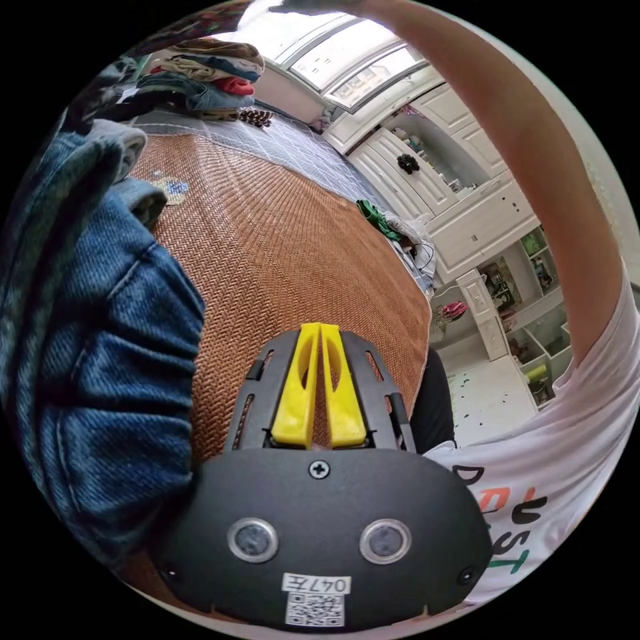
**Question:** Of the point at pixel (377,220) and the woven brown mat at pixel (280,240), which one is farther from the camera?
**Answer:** Looks like the point at pixel (377,220).

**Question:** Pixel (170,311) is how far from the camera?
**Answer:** That's 83 mm.

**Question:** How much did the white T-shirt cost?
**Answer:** The photo can't show its price.

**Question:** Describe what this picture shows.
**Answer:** A fisheye view from a black gripper with yellow jaws shows a brown woven mat in a room, with denim clothing on the left, a pile of folded clothes behind, white cabinets, and a person in a white printed T-shirt on the right.

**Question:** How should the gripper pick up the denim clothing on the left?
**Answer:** Pinch a loose fold of the fabric firmly and lift it slowly so it doesn't slip or snag.

